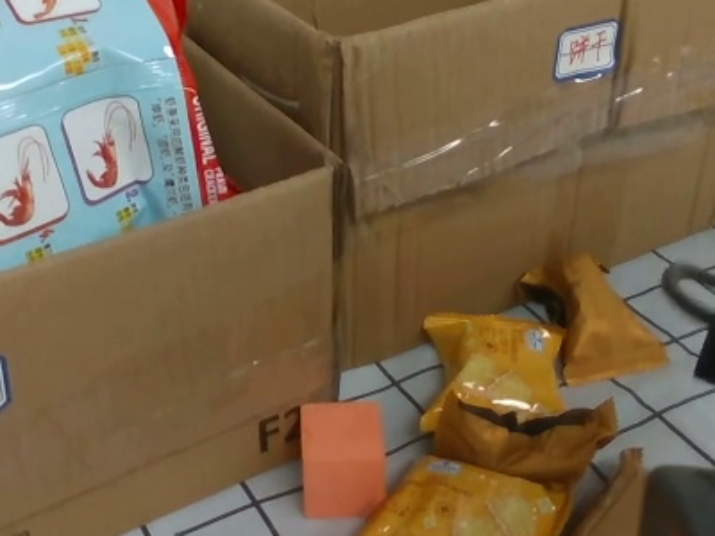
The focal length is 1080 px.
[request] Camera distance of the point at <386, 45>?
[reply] Somewhere near 44.9 cm.
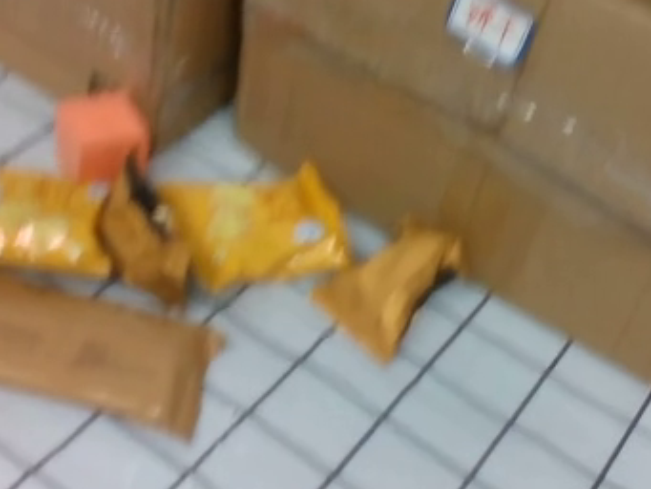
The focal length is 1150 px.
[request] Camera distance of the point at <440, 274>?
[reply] Somewhere near 57.5 cm.
